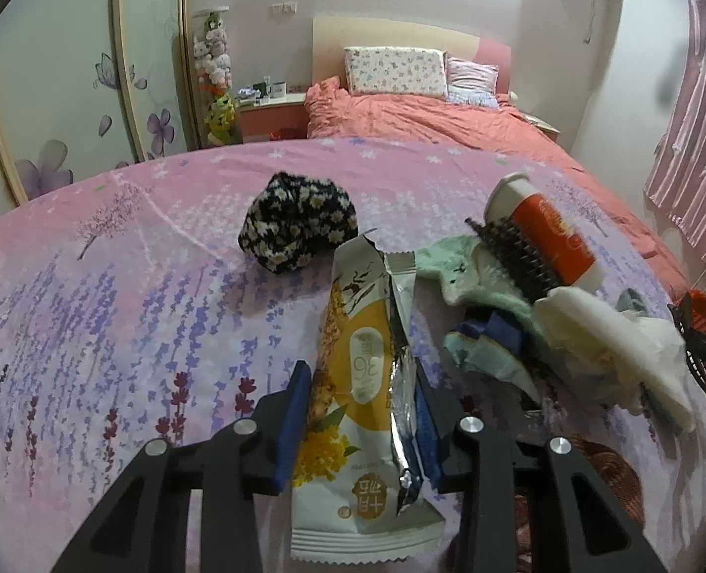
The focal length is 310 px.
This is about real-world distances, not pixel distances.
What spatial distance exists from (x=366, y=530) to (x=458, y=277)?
0.466 feet

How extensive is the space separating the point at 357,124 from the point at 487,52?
1500 mm

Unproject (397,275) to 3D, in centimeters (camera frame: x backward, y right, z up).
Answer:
(-13.2, 1.9, 0.5)

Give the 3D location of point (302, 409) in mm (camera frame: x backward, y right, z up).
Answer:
(-96, -17, -41)

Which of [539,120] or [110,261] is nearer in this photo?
[110,261]

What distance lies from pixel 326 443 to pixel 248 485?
0.118 ft

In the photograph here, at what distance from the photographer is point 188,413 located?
0.415 ft

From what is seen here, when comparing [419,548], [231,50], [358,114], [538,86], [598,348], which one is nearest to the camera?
[419,548]

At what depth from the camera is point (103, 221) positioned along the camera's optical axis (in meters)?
0.241

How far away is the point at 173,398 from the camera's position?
13.1cm

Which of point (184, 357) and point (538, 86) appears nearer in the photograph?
point (184, 357)

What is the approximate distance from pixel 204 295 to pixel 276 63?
7.017 ft

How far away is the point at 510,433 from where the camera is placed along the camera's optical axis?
0.125 m

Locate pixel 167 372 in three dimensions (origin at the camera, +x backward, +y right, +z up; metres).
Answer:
(-0.140, -0.103, -0.047)

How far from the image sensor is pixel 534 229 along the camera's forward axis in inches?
5.73

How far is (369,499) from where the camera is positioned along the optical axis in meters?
0.075

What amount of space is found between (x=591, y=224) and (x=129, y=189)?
55.8 centimetres

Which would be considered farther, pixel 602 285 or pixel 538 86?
pixel 538 86

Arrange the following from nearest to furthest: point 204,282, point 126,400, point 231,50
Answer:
point 126,400 < point 204,282 < point 231,50

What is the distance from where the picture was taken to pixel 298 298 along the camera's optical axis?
18.1 cm

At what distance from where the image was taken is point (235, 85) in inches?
65.38

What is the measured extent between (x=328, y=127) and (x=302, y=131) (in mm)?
568

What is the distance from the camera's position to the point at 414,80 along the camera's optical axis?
5.223 feet
